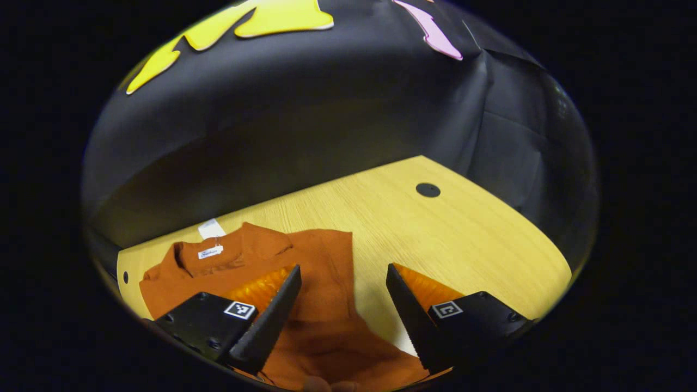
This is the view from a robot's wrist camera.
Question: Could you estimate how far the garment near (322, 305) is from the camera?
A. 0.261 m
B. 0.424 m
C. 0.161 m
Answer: C. 0.161 m

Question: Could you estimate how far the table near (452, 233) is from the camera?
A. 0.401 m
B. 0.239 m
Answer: B. 0.239 m

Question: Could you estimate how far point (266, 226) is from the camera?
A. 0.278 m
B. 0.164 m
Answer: A. 0.278 m

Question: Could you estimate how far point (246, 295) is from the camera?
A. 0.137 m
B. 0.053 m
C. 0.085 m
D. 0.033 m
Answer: C. 0.085 m

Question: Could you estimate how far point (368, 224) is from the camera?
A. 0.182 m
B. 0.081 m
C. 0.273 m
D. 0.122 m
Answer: C. 0.273 m

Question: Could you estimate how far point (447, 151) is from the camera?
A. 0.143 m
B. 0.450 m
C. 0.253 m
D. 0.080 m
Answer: B. 0.450 m

